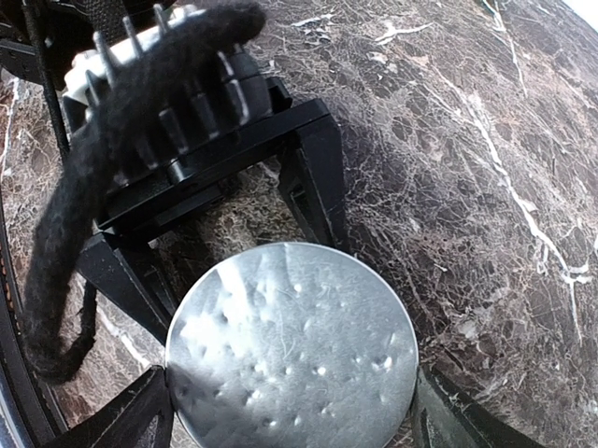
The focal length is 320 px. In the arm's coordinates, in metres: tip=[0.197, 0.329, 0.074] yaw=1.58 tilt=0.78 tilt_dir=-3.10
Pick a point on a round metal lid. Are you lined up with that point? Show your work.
Round metal lid: pixel (291, 345)
Going straight down, the gripper lands at: (291, 387)
Offset right in the image ≈ 0.000 m
Offset up in the image ≈ 0.014 m
Image right, in the arm's axes = (cos(yaw), sin(yaw)) = (cos(1.58), sin(1.58)) = (-0.009, 1.000)
Image up, in the arm's axes = (-sin(yaw), cos(yaw)) = (-1.000, -0.009)
Move = offset right × image right + offset up × image up = 0.000 × (-0.009, 1.000) + 0.014 × (-1.000, -0.009) = (-0.014, 0.000) m
New position = tip + move = (0.197, 0.329) + (-0.014, 0.000) = (0.183, 0.329) m
Distance to move = √((-0.014)² + 0.000²) = 0.014 m
Lined up (within 0.02 m)? 0.014 < 0.02, so yes
